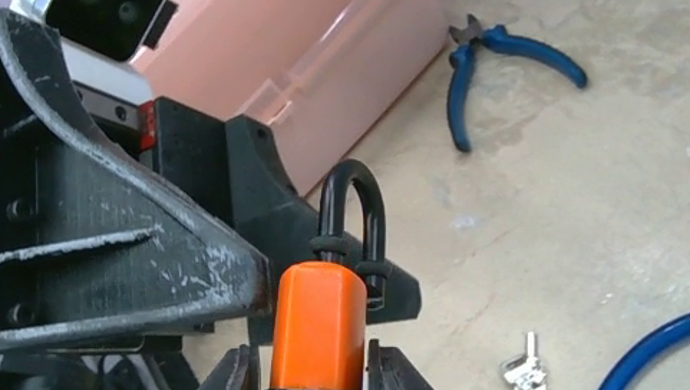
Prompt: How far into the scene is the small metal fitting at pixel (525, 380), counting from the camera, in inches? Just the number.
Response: 15.4

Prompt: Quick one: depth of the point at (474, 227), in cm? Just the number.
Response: 48.0

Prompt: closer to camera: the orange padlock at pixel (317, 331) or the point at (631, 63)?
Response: orange padlock at pixel (317, 331)

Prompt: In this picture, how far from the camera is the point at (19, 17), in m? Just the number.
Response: 0.186

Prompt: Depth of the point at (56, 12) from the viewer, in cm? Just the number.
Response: 23.2

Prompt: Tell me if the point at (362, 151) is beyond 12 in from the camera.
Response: Yes

